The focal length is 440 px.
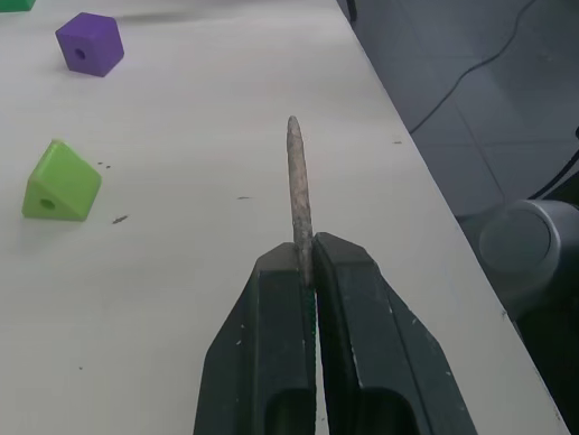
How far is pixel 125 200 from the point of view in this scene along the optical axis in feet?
0.73

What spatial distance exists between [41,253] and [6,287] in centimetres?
2.1

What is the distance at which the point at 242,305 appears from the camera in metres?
0.07

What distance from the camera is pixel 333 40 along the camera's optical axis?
325 mm

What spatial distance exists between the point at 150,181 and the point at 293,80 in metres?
0.12

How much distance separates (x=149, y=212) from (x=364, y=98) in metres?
0.15

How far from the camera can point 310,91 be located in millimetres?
285

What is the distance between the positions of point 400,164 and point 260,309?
0.632 ft

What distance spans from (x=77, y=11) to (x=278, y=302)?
14.55 inches

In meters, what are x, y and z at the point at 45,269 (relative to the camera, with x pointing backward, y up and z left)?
(-0.196, -0.024, 0.112)

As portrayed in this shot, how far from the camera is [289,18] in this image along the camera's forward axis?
345mm

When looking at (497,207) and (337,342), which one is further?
(497,207)

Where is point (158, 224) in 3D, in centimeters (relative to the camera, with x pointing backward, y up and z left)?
(-21.4, -0.4, 6.5)

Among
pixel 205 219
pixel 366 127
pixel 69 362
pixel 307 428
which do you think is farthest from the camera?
pixel 366 127

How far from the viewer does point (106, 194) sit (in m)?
0.23

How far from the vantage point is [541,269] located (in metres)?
0.35

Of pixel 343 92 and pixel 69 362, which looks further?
pixel 343 92

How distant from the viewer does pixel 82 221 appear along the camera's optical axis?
0.701 ft

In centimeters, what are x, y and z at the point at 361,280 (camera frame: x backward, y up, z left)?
(-7.6, -1.1, -1.2)

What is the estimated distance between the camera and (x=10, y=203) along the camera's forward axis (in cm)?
22.0

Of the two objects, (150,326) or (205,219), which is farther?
(205,219)

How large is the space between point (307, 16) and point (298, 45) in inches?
1.76

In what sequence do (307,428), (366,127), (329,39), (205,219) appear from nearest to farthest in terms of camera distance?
(307,428)
(205,219)
(366,127)
(329,39)
